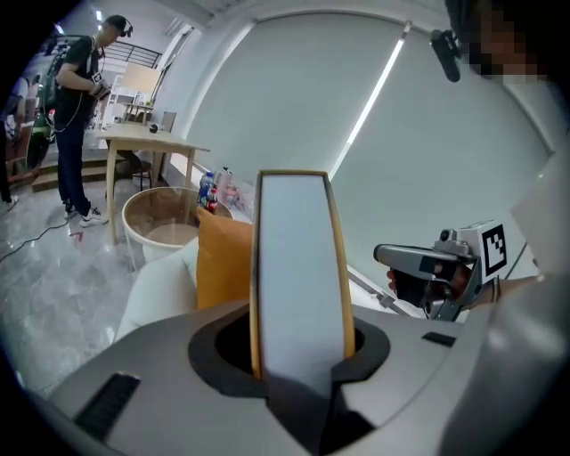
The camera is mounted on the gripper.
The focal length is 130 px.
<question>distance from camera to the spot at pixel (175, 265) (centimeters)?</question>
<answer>I'd estimate 34.4 centimeters.</answer>
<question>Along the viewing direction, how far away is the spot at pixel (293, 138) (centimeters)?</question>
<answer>82.7 centimeters or so.</answer>
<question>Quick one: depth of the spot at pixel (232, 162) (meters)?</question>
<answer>Estimated at 1.078 meters.</answer>
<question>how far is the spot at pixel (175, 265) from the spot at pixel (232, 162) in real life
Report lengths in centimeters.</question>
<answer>I get 102.7 centimeters.</answer>
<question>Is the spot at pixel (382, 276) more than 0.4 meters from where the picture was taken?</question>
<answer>yes</answer>
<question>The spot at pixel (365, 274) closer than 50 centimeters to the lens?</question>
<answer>no</answer>
